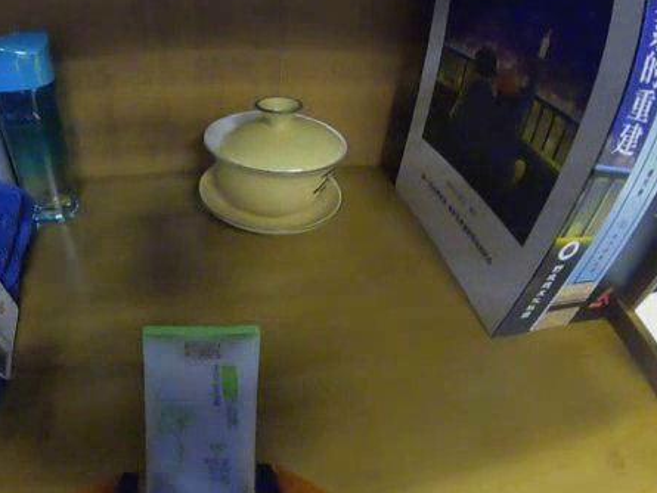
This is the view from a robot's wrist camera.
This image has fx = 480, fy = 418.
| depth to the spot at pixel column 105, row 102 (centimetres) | 31 |
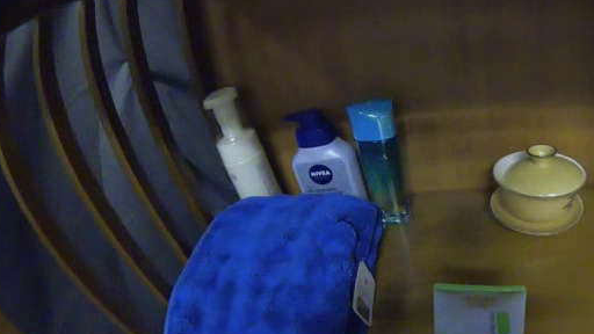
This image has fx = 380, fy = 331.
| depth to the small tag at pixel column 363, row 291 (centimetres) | 29 |
